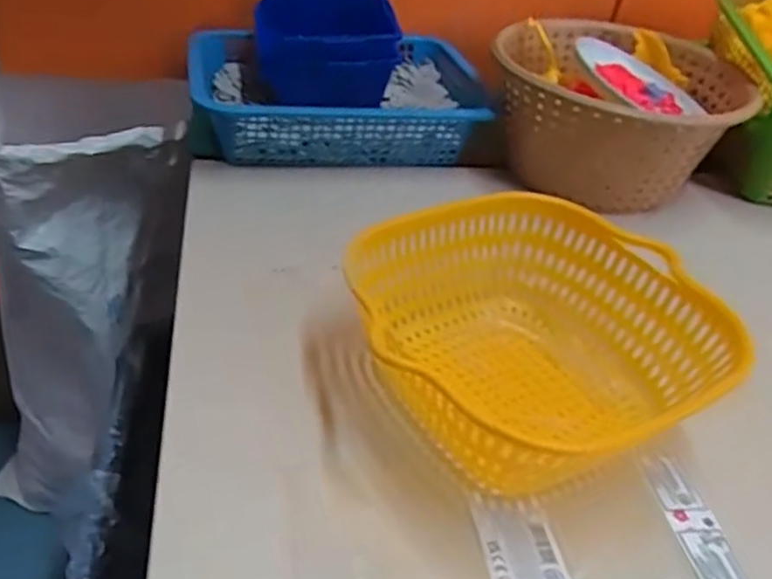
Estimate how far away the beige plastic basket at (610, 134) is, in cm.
66.3
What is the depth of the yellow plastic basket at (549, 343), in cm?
41.8
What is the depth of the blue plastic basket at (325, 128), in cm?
69.7
